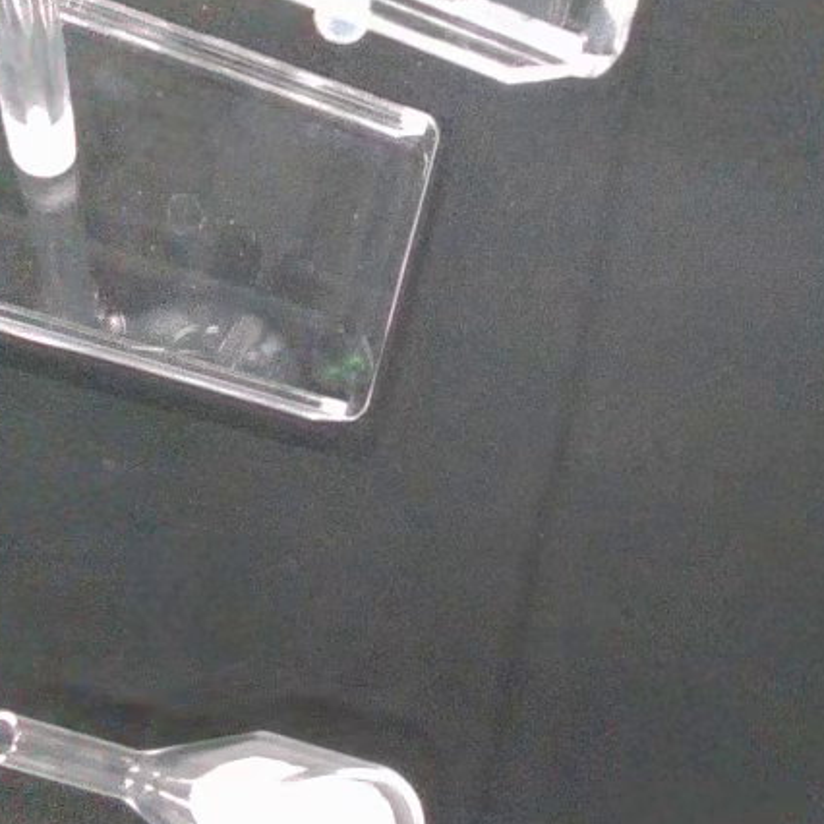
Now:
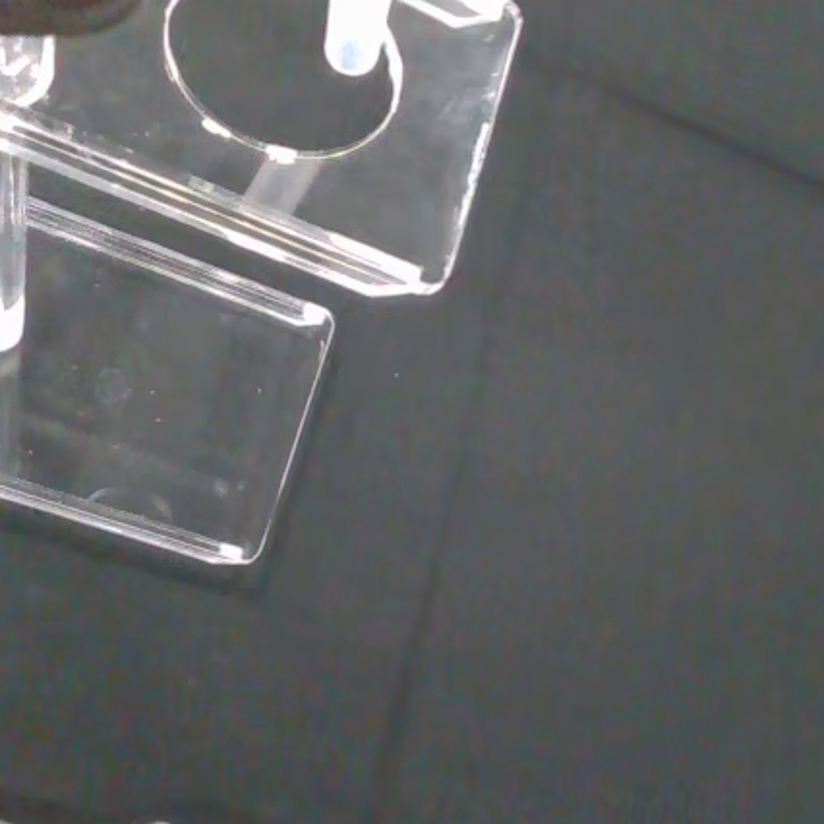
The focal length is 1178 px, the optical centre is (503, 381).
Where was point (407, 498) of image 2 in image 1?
[531, 339]
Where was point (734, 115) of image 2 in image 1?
out of view
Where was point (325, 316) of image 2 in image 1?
[428, 124]
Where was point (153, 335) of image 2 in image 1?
[229, 152]
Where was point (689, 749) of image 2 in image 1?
out of view
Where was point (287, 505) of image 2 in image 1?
[393, 351]
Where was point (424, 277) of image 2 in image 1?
[589, 50]
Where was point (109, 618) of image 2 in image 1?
[199, 484]
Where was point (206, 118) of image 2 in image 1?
out of view
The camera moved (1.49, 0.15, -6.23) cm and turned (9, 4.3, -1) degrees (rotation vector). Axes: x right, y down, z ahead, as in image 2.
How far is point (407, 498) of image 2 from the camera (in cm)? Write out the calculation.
In image 1: (531, 339)
Lens distortion: small
With the camera's turn undone = (531, 339) rotated by (-9, -4.3, 1) degrees = (441, 525)
Disparity in x = 441 − 407 = 34 px
Pixels from centre = 441 − 503 = -62 px
Depth = (focal length × move right − pixels from centre × move ahead) / disparity = (1178 × 1.49 − (-62) × (-6.23)) / 34 = (1755.22 − 386.26) / 34 = 1368.96 / 34 = 40.3 cm
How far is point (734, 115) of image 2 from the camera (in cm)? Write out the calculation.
In image 1: out of view, so can't triangulate
Depth by eye ≈ 53.8 cm
